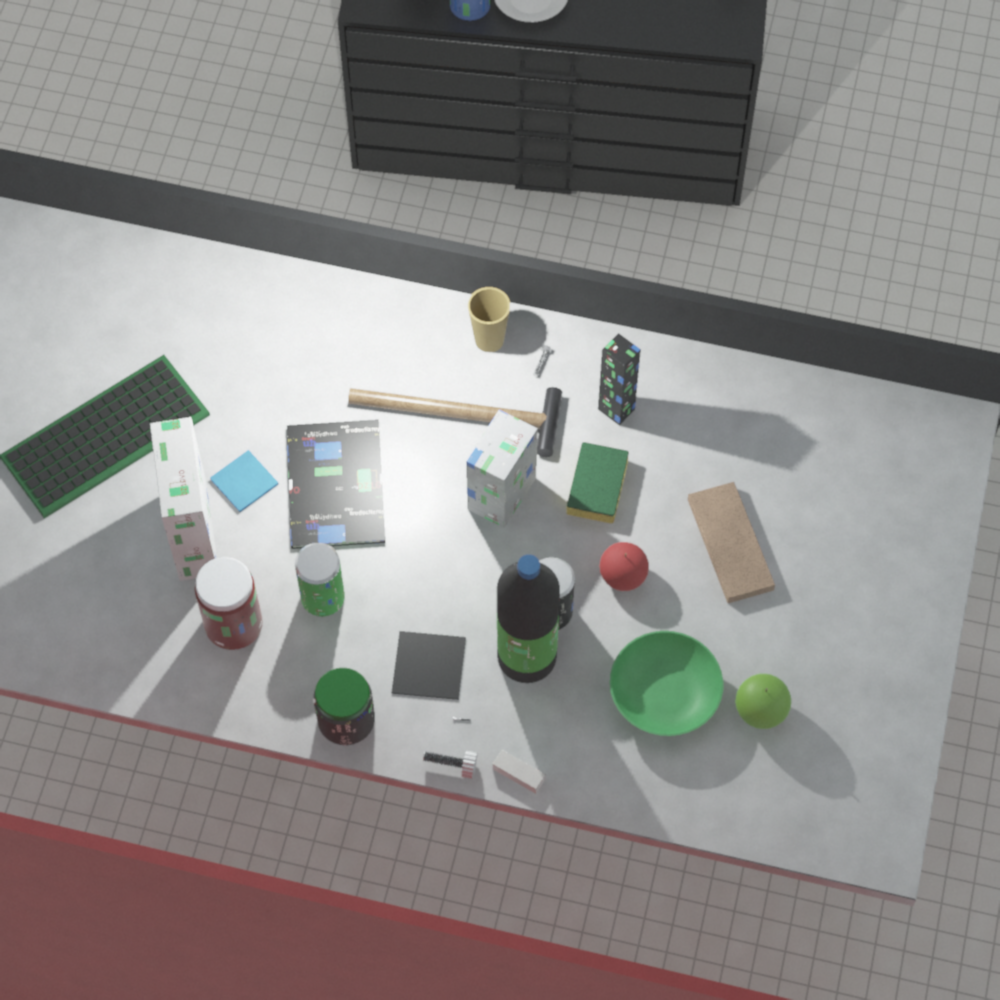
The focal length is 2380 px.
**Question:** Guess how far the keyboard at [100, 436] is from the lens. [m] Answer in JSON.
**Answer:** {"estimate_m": 3.65}

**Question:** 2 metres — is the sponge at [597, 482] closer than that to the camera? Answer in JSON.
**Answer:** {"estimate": false}

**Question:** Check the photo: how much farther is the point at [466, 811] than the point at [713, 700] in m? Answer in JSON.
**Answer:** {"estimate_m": 0.90}

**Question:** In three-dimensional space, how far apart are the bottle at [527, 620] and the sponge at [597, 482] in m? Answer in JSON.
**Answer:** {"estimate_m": 0.38}

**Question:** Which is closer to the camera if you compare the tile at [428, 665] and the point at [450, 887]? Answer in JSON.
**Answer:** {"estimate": "tile at [428, 665]"}

